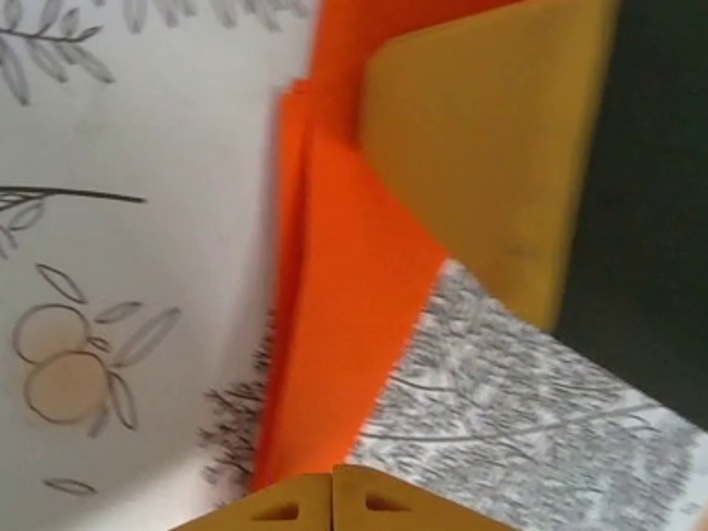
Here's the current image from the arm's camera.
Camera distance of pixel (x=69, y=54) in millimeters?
Looks like 81mm.
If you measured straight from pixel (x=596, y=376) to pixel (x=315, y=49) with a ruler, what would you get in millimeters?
Close to 93mm.
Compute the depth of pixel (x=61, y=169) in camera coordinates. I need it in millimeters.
It's roughly 84mm from the lens.
